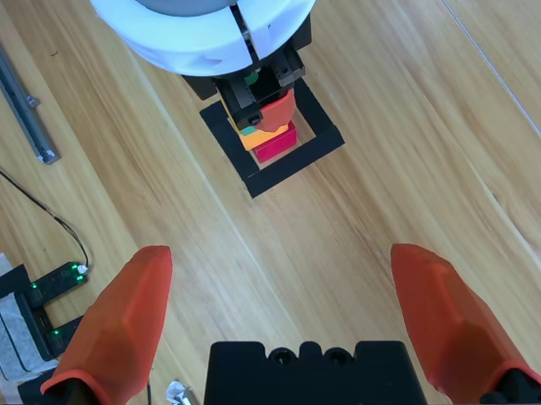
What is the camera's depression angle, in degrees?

80°

